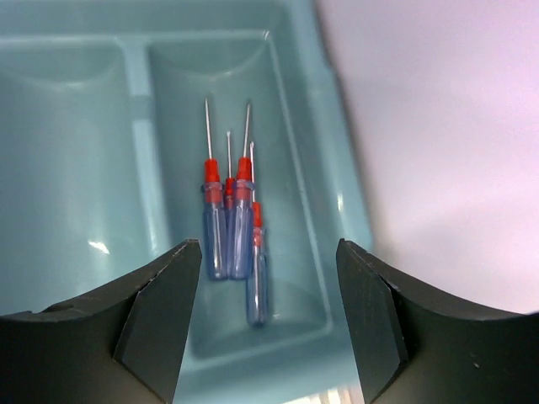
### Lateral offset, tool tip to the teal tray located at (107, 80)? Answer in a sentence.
The TCP must translate sideways to align with the teal tray located at (107, 80), by 0.134 meters to the left.

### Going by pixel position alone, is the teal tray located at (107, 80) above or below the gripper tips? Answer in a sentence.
The teal tray located at (107, 80) appears above the gripper tips in the image.

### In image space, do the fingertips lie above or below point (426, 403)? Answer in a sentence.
In the photo, the fingertips are above point (426, 403).

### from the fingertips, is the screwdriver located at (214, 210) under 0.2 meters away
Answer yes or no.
yes

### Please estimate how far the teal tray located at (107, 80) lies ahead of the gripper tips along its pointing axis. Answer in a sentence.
To be level with the teal tray located at (107, 80), the gripper must still advance 0.173 meters.

